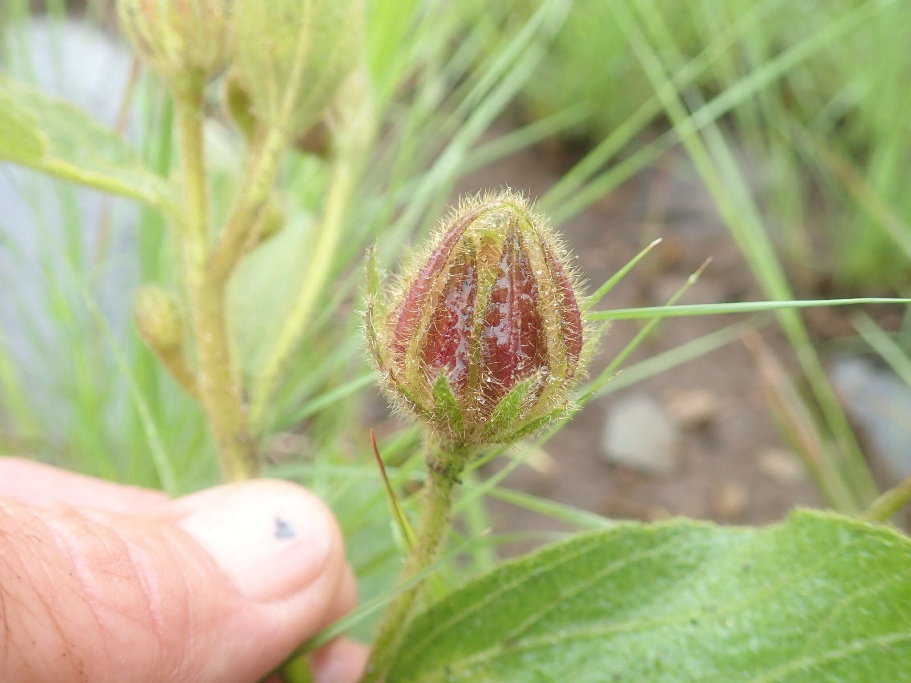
Q1. Can you estimate how wide the hibiscus flower bud at [483, 328] actually is, in cm? No need to be exact. Number only.
A1. 2

Q2. I'd like to know which is nearer the camera: the plant stem at [210, 302] or the hibiscus flower bud at [483, 328].
A2. hibiscus flower bud

Q3. Find the real distance, not the image one, between the plant stem at [210, 302] and the green sepal at [446, 407]. (Unit: cm) No need to be exact. Number only.
A3. 4

